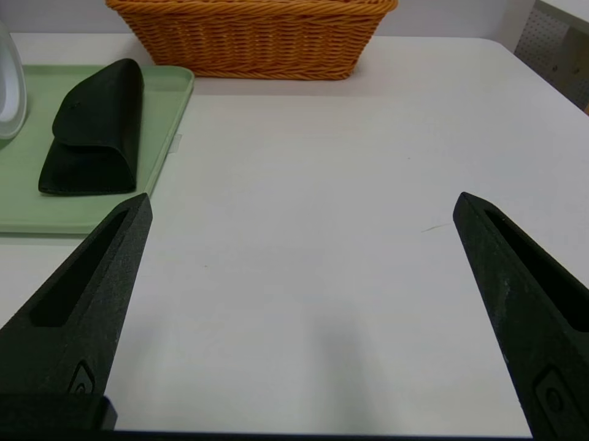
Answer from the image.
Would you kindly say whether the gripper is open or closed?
It is open

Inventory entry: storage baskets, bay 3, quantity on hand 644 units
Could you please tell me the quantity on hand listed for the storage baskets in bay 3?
644 units

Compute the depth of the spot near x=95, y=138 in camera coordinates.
0.264 m

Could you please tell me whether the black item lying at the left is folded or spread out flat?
The black item is folded over on itself.

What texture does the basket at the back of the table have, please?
A woven, wicker-like texture

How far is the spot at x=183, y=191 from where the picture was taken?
0.290 m

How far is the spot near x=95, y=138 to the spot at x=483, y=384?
0.273 m

